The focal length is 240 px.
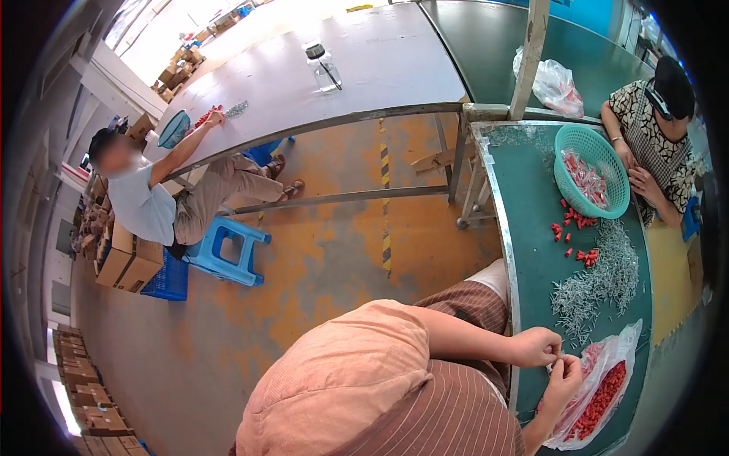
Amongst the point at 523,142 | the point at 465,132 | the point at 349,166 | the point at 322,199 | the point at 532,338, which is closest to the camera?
the point at 532,338

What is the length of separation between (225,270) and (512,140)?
4.762ft

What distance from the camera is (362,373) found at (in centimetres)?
13.7

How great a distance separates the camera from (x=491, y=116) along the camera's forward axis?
0.601m

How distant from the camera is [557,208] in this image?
0.453 meters

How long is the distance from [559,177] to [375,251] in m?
1.021

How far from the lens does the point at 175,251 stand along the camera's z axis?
94.7 centimetres

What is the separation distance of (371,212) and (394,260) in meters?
0.342

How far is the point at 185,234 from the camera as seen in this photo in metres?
0.910

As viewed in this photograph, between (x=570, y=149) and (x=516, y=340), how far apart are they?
1.841 feet

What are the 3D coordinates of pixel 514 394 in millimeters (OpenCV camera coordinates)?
(348, 371, 353)

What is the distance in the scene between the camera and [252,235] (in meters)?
1.383

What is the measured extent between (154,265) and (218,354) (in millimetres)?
928

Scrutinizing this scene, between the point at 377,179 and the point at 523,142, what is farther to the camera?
the point at 377,179

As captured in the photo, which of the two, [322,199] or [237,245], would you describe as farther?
[237,245]

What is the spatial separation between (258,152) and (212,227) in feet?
2.579

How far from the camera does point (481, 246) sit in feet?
3.901

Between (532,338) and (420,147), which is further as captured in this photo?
(420,147)

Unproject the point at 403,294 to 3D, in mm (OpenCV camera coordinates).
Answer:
(217, 330, 1194)

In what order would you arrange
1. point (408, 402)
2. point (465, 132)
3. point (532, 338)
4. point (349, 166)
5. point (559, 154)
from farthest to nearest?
point (349, 166), point (465, 132), point (559, 154), point (532, 338), point (408, 402)

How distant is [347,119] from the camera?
731 mm

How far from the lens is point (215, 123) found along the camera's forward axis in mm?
860

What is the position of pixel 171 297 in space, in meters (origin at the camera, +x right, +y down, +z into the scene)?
(-1.693, 0.578, 1.503)
